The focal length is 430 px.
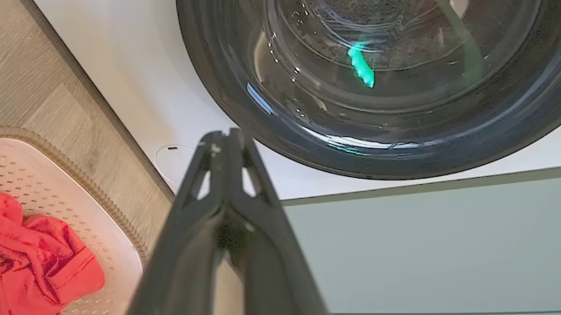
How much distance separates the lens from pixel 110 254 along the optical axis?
525mm

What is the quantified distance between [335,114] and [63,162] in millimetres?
344

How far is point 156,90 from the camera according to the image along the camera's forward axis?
63.1 cm

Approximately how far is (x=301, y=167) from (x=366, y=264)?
0.324 m

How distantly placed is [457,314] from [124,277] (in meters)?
0.774

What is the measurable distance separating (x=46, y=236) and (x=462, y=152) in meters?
0.520

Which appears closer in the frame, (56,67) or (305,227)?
(56,67)

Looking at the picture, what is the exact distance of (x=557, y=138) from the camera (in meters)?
0.586

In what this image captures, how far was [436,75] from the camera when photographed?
0.555m

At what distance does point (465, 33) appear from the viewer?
514 mm

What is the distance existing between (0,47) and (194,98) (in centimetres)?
27.6

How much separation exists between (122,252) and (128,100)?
252mm

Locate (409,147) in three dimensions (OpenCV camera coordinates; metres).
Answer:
(0.171, -0.015, 0.598)

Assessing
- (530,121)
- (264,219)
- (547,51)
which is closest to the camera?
(264,219)

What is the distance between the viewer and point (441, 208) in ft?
2.465

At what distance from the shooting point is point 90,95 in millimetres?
673

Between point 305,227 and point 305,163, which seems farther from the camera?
point 305,227

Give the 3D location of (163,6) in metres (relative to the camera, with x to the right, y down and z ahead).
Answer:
(-0.150, -0.193, 0.519)

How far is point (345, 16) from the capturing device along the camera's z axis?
0.522 m

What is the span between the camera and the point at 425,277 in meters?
0.921

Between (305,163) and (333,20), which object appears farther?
(305,163)

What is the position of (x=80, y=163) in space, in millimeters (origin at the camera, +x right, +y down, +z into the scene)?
(-306, 11, 638)

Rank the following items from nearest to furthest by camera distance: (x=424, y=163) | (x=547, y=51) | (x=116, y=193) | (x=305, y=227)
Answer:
(x=547, y=51)
(x=424, y=163)
(x=116, y=193)
(x=305, y=227)
